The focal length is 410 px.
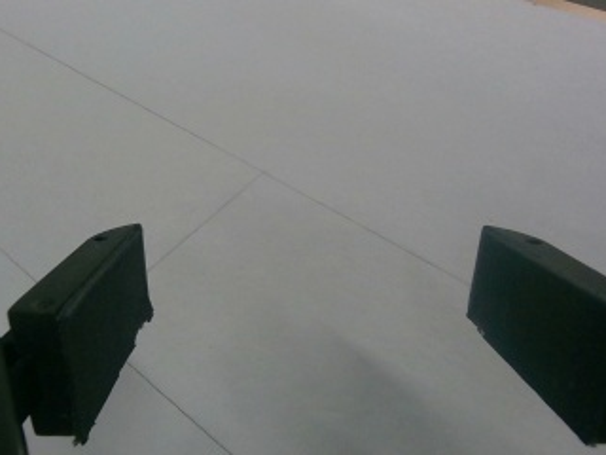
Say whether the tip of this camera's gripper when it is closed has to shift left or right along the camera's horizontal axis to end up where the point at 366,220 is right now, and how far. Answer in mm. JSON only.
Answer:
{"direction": "right", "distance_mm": 25}

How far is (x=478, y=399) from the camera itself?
4.93 inches

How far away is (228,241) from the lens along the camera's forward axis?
0.498ft

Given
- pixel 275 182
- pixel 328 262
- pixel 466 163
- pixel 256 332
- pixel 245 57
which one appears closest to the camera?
pixel 256 332

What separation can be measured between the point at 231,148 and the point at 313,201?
0.05 m

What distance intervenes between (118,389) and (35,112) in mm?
147

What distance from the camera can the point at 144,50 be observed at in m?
0.24

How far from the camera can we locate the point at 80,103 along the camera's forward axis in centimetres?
19.6

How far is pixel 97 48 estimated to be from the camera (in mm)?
231

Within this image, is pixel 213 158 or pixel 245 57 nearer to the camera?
pixel 213 158

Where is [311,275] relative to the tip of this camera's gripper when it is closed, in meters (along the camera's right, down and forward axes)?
(0.003, 0.011, 0.034)

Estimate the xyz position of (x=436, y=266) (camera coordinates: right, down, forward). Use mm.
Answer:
(49, 14, 156)

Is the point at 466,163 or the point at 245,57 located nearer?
the point at 466,163

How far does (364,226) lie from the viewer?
165mm

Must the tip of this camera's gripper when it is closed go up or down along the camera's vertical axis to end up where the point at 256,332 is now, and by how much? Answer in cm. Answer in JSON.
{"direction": "down", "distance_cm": 2.7}

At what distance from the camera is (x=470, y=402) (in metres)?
0.12

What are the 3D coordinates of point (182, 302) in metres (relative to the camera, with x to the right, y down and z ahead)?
(-0.040, 0.025, 0.133)

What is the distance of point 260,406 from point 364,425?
2.9cm

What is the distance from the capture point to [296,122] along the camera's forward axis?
0.672ft

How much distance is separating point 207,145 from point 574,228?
16.1 centimetres

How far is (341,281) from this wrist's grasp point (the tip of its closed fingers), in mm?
39

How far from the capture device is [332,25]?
11.12 inches

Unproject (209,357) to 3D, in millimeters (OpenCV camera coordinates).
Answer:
(-28, 39, 122)

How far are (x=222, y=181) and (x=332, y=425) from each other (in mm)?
103

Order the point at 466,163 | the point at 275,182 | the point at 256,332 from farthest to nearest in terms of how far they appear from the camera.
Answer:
the point at 466,163 → the point at 275,182 → the point at 256,332

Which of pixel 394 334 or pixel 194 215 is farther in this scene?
pixel 194 215

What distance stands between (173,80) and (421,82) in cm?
14.1
